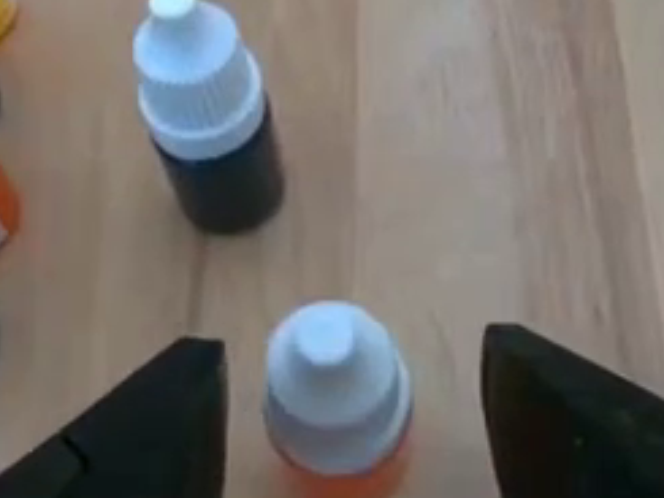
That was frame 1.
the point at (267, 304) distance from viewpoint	5.6 inches
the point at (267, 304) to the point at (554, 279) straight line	1.8 inches
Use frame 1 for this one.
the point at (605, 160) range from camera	5.9 inches
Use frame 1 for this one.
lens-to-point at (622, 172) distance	5.9 inches
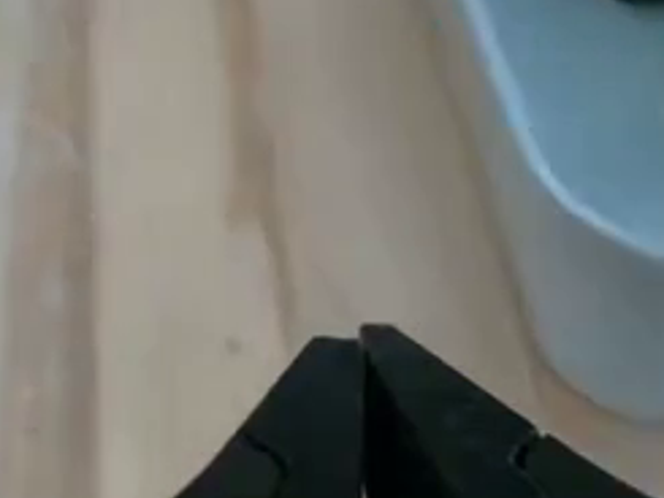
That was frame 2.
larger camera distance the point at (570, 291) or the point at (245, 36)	the point at (245, 36)
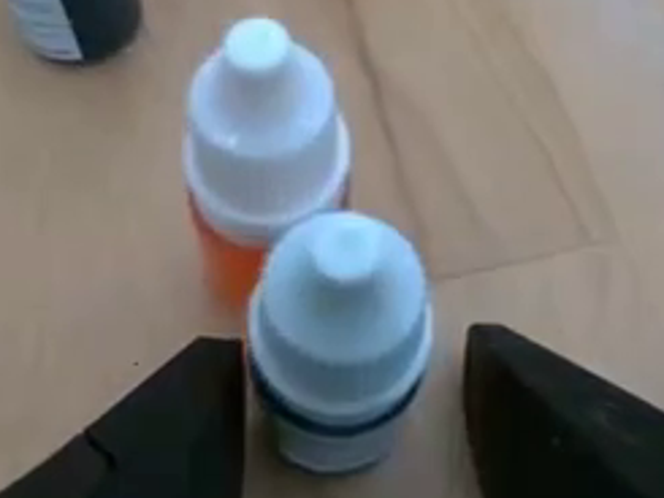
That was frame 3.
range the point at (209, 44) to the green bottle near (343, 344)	2.8 inches
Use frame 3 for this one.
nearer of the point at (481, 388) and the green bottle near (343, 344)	the green bottle near (343, 344)
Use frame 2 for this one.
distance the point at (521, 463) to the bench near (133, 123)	7.3 inches
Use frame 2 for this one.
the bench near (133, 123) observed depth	9.3 inches
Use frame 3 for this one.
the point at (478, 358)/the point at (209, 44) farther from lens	the point at (209, 44)
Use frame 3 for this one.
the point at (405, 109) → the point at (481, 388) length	1.8 inches
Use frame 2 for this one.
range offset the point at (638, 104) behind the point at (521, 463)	5.6 inches
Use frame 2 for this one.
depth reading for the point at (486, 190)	8.2 inches
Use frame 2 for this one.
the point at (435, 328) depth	7.7 inches
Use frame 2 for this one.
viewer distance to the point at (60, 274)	8.5 inches
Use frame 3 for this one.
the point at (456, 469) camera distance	4.3 inches
